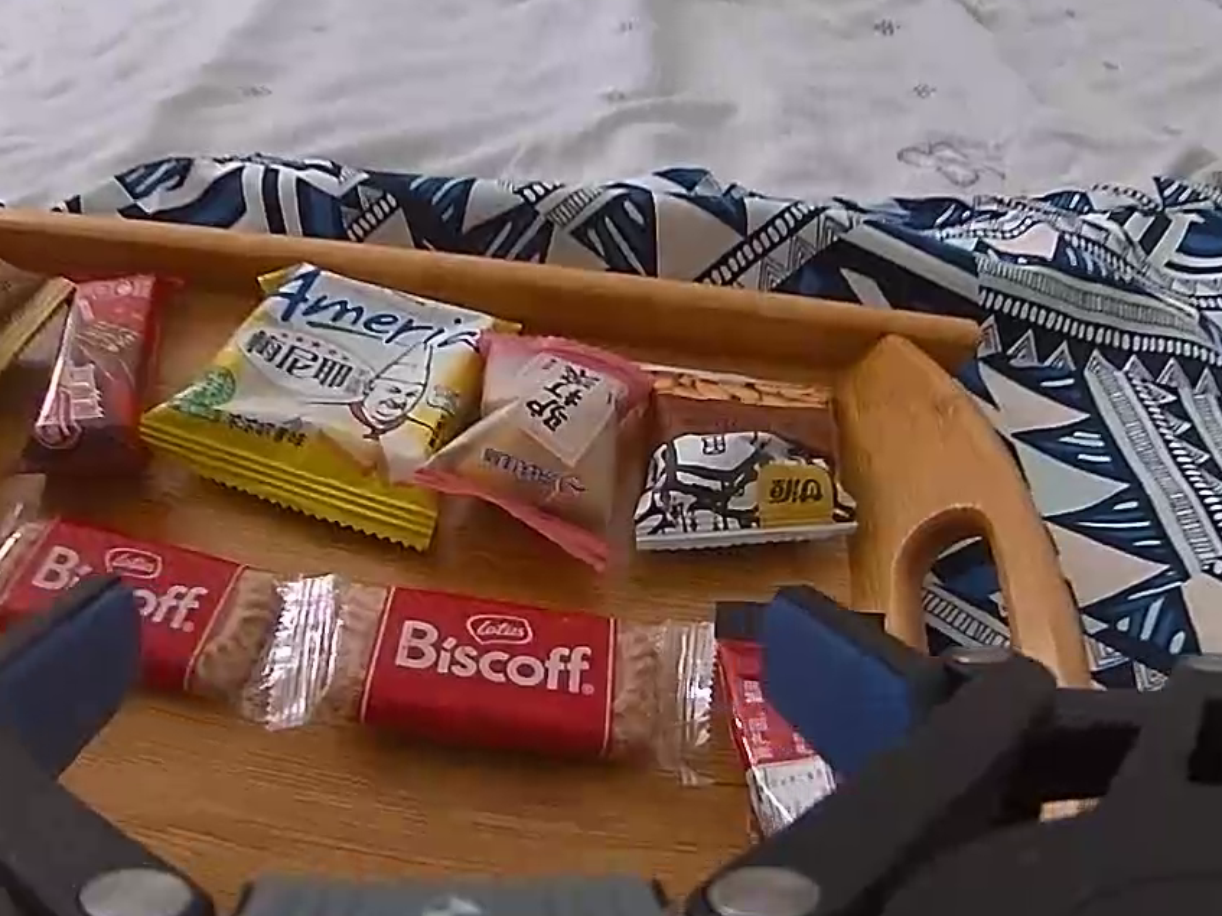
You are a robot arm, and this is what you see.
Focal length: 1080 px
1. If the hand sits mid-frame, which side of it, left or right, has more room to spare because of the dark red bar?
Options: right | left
right
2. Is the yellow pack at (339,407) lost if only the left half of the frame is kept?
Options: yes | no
no
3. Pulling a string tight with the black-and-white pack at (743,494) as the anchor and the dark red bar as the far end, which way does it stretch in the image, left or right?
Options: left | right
left
